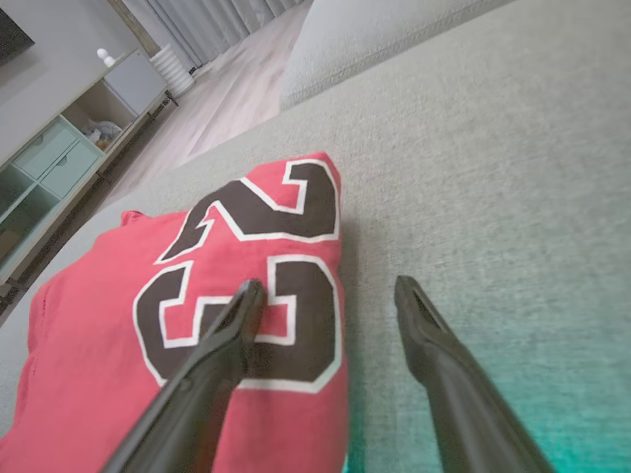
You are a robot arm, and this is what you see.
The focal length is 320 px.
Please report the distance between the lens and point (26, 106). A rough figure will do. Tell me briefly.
In camera coordinates, point (26, 106) has a depth of 210cm.
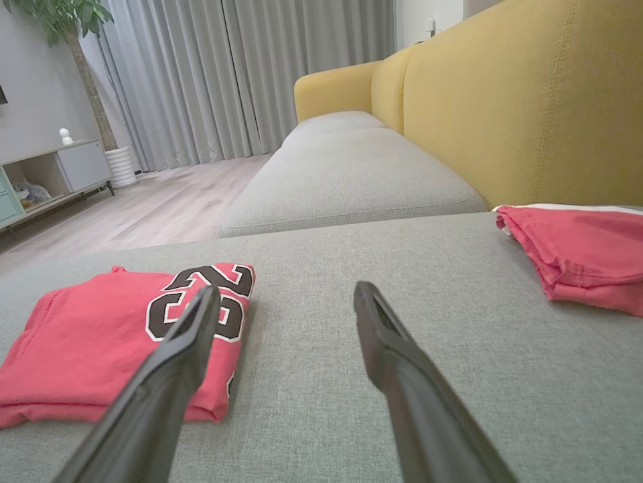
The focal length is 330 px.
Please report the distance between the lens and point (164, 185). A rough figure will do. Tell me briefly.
In camera coordinates, point (164, 185) has a depth of 288cm.
